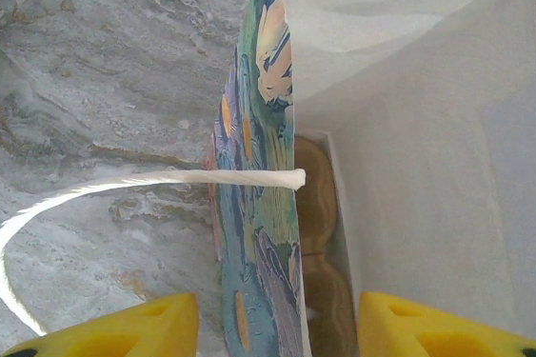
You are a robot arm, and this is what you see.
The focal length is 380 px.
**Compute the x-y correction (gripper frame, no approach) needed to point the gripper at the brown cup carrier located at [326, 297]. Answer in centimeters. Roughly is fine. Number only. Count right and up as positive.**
5, -17

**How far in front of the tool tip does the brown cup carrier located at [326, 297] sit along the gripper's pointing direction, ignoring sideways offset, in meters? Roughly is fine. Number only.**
0.19

